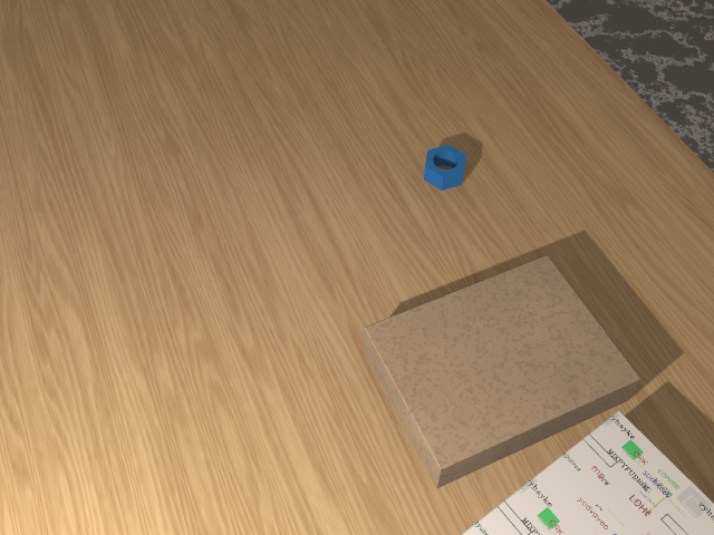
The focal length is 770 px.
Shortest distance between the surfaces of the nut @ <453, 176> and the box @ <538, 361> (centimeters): 13.1
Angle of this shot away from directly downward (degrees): 36
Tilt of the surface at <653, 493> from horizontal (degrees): 0
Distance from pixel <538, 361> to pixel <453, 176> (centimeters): 22.5
